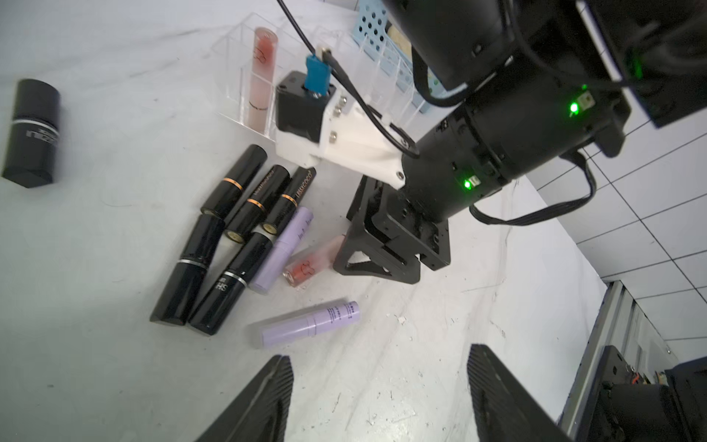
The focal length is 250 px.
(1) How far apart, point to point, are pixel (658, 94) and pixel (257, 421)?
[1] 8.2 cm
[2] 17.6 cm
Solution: [2]
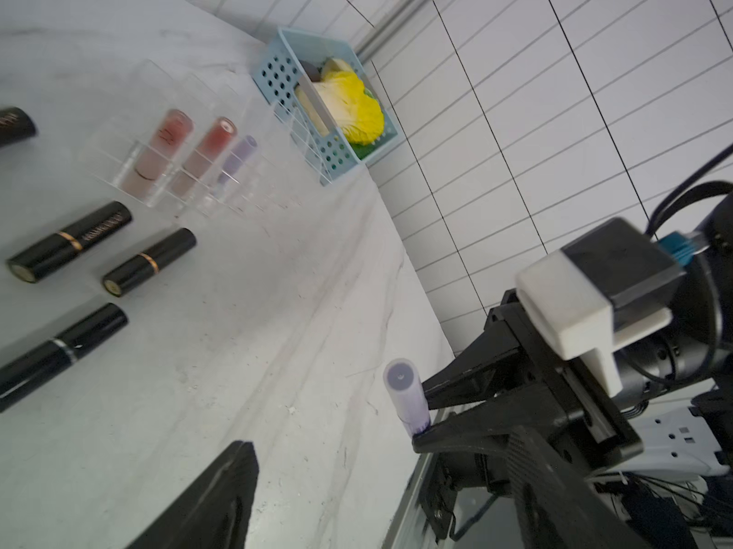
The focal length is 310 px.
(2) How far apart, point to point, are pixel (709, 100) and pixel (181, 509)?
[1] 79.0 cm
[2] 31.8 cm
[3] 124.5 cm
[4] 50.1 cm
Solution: [1]
